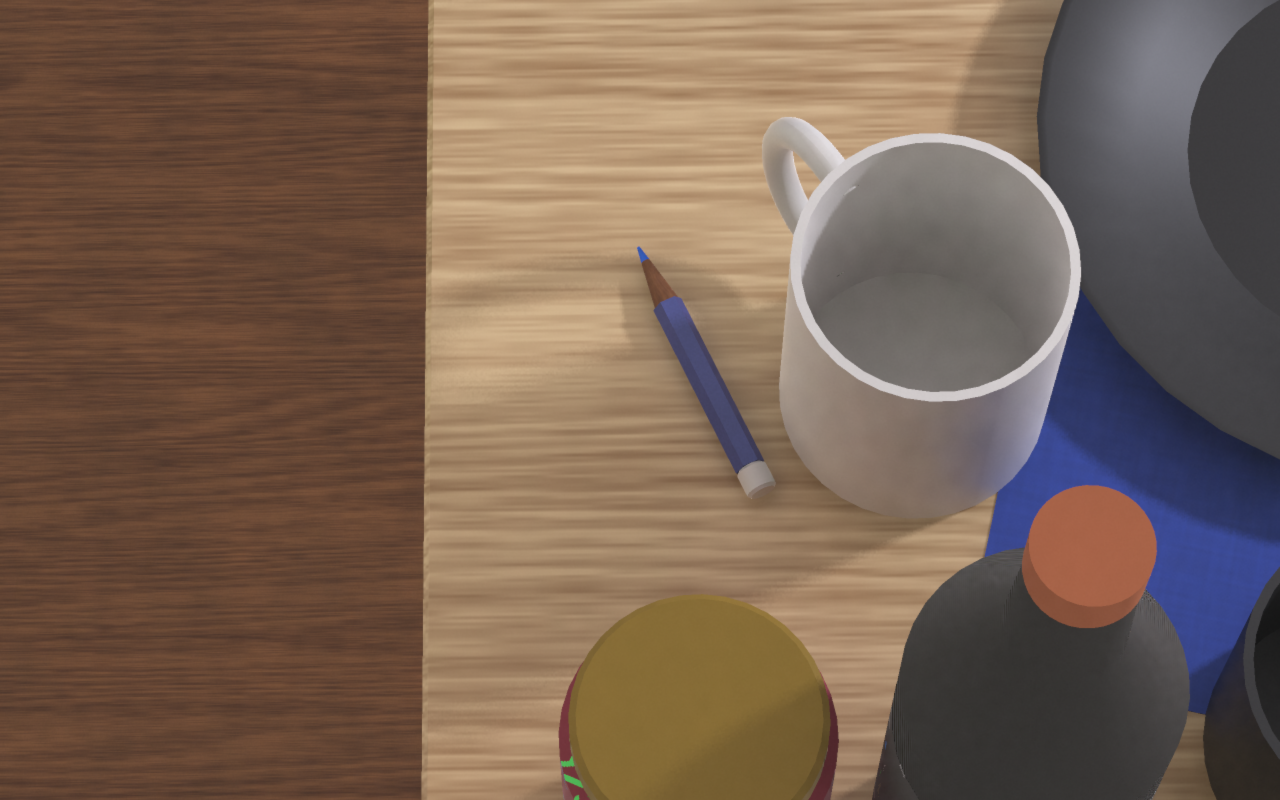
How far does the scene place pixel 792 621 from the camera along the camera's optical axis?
119.5 cm

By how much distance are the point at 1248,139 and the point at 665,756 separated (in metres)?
0.35

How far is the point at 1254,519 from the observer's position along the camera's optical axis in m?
1.21

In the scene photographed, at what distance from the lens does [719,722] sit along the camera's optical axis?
1028mm

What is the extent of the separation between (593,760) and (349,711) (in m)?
1.15

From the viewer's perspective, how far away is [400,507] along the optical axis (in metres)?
2.21

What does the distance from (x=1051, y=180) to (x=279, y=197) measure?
111.0cm

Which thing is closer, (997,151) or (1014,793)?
(1014,793)

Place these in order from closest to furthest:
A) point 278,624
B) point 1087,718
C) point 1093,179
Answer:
point 1087,718
point 1093,179
point 278,624

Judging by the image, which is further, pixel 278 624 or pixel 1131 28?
pixel 278 624

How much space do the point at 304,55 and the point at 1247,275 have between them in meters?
1.16

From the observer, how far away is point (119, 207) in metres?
2.27

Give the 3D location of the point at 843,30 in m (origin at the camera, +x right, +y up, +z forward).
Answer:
(0.068, 0.124, 1.268)

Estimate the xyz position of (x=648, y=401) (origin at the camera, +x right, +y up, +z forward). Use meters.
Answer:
(0.003, 0.000, 1.222)

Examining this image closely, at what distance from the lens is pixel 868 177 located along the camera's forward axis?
115.0 cm

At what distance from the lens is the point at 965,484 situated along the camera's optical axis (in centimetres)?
118.3

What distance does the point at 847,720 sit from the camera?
3.884 ft
